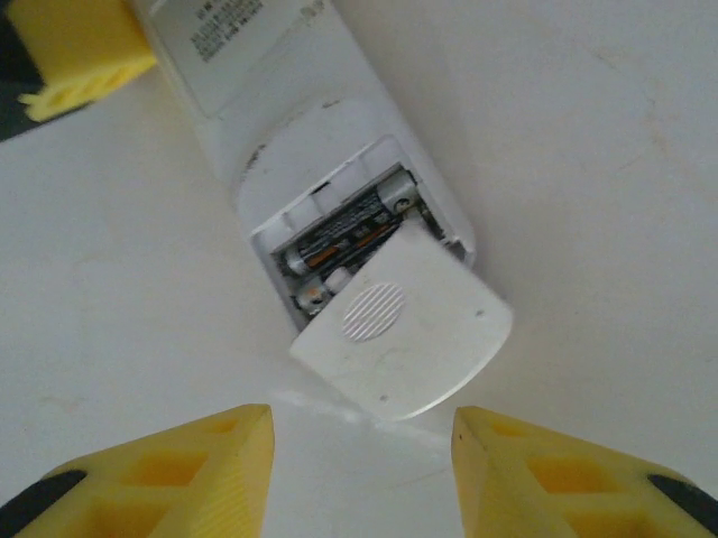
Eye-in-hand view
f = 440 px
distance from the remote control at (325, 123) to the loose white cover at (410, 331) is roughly 2.2 inches
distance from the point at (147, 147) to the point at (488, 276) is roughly 4.9 inches
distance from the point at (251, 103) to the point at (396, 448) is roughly 4.3 inches
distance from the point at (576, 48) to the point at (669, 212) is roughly 1.9 inches
